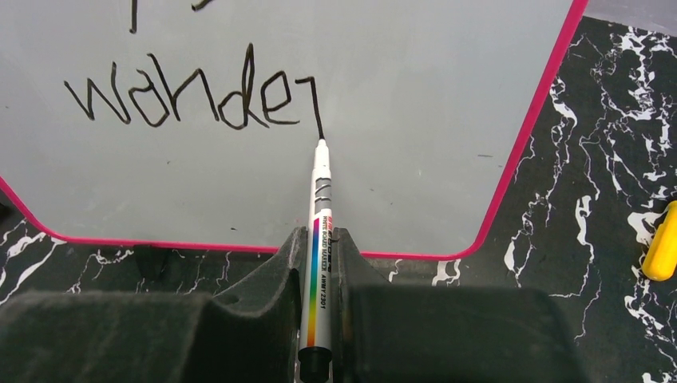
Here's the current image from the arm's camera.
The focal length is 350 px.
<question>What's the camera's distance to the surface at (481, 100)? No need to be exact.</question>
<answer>178 mm</answer>
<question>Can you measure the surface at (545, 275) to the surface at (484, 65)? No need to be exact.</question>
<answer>205 mm</answer>
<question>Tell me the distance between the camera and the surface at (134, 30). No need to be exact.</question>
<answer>167 mm</answer>
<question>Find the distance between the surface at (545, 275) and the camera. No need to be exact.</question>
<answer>287 mm</answer>
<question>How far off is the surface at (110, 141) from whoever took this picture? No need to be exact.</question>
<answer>214 mm</answer>
